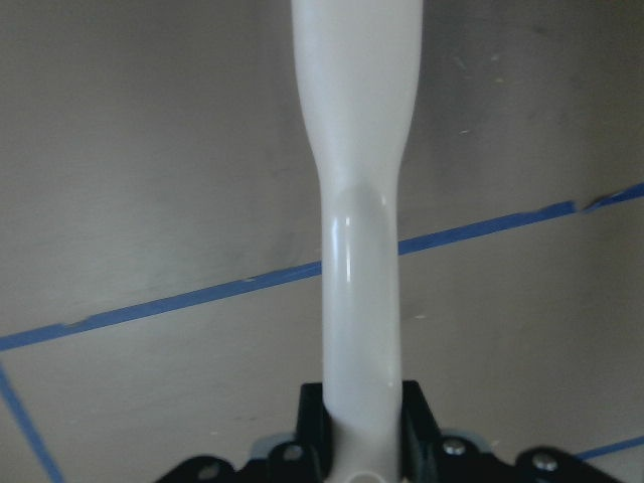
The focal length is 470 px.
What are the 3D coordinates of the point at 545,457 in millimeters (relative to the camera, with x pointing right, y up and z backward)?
(50, -48, -105)

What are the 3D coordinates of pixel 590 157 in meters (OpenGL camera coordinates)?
(0.172, 0.055, -0.300)

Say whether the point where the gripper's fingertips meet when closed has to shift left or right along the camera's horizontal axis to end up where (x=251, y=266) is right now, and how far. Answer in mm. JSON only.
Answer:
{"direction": "left", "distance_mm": 59}

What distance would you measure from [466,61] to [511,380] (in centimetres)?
24.1

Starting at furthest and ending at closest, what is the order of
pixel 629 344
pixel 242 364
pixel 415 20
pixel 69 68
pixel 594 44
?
1. pixel 629 344
2. pixel 242 364
3. pixel 594 44
4. pixel 69 68
5. pixel 415 20

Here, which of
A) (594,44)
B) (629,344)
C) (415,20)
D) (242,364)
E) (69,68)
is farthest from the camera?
(629,344)

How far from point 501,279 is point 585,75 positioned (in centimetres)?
13.8

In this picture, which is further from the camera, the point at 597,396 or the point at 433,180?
the point at 597,396

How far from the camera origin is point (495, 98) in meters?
0.28

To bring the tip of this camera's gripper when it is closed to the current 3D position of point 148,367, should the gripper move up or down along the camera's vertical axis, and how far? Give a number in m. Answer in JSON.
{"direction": "down", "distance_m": 0.028}

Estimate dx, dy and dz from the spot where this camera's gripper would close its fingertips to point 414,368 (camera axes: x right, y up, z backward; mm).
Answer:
(55, -36, -188)

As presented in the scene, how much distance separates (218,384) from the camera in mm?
334

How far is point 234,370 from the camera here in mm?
331

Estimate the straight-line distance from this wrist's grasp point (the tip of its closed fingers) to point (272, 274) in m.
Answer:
0.16

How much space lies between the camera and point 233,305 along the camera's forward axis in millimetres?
311

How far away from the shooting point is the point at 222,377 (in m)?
0.33

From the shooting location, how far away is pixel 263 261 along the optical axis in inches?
11.87

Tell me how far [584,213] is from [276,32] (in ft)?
0.76

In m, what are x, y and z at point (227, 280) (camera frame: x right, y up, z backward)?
(-0.062, -0.024, -0.304)

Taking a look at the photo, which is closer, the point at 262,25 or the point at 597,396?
the point at 262,25

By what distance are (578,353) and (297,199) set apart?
25.2 centimetres

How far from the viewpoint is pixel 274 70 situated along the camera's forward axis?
25.9cm

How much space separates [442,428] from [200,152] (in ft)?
0.92

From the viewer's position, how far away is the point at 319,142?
0.15 meters

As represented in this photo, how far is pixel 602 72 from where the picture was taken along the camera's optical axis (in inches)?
11.01

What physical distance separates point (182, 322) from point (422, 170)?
0.607 ft

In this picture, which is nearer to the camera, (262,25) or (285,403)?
(262,25)
